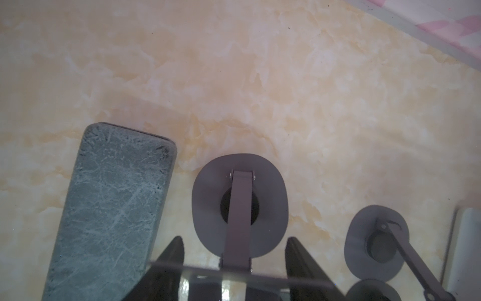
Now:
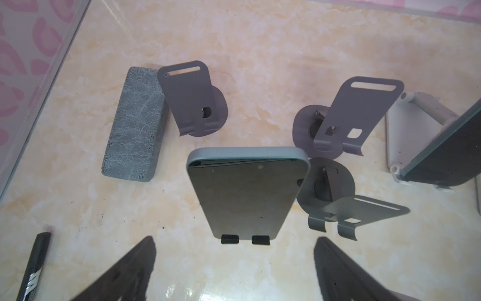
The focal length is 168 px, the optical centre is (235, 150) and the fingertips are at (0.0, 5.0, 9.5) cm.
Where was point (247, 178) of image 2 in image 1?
out of view
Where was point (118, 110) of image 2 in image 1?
[65, 222]
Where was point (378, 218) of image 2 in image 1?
out of view
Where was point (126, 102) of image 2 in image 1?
[83, 205]
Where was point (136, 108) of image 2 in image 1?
[104, 218]
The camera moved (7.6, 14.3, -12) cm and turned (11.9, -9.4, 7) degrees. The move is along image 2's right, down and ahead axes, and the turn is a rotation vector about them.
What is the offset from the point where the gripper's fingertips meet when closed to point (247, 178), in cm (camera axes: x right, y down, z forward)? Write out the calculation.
In image 1: out of view, so can't triangulate
Estimated depth ≈ 10.1 cm
Right of the camera = (x − centre x) × depth ÷ focal length = (247 − 235) × 10.1 ÷ 168 = 0.7 cm
Down from the camera = (y − centre y) × depth ÷ focal length = (178 − 150) × 10.1 ÷ 168 = 1.7 cm
Offset = (right, down, depth) − fingertips = (0.7, 1.7, 10.1) − (0.0, 5.0, 9.5) = (0.7, -3.3, 0.6) cm
If I closed now, would that point be between the fingertips? no
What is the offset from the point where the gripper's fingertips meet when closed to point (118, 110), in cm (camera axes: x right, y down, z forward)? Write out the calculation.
In image 1: (65, 222)
Lens distortion: small
Corrected for the turn = (65, 222) rotated by (-11.9, 9.4, -7) degrees = (108, 273)
Parallax in y = 273 − 110 = 163 px
Pixels from centre = 273 − 150 = 123 px
Depth = (focal length × move down − pixels from centre × move ahead) ÷ parallax = (168 × 14.3 − 123 × (-12)) ÷ 163 = (2402.4 − (-1476)) ÷ 163 = 3878.4 ÷ 163 = 23.8 cm
Right of the camera ≈ -16.5 cm
Down from the camera ≈ -5.2 cm
Offset = (right, down, depth) − fingertips = (-16.5, -5.2, 23.8) − (0.0, 5.0, 9.5) = (-16.5, -10.2, 14.3) cm
If I closed now, would that point be between the fingertips? no
